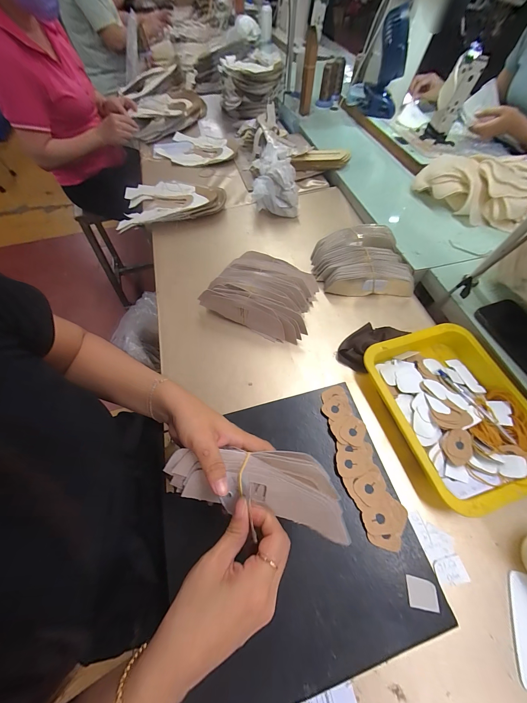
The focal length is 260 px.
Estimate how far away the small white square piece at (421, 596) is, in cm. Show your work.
Edges: (406, 574), (439, 613)
True span: about 5.8 cm
Apparent span = sqrt((439 - 406)^2 + (613 - 574)^2) = 51 px
Distance from the camera = focal length * true span / apparent span = 260 * 5.8 / 51 = 29.6 cm
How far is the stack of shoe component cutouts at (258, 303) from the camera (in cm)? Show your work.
Edges: (205, 288), (306, 334)
True span: about 21.8 cm
Apparent span = sqrt((306 - 205)^2 + (334 - 288)^2) = 111 px
Distance from the camera = focal length * true span / apparent span = 260 * 21.8 / 111 = 51.1 cm
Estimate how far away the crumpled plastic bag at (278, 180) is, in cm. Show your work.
Edges: (273, 143), (273, 215)
True span: about 19.0 cm
Apparent span = 215 - 143 = 72 px
Distance from the camera = focal length * true span / apparent span = 260 * 19.0 / 72 = 68.6 cm
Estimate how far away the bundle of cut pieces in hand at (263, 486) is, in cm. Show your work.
Edges: (164, 466), (343, 518)
True span: about 20.0 cm
Apparent span = sqrt((343 - 164)^2 + (518 - 466)^2) = 186 px
Distance from the camera = focal length * true span / apparent span = 260 * 20.0 / 186 = 28.0 cm
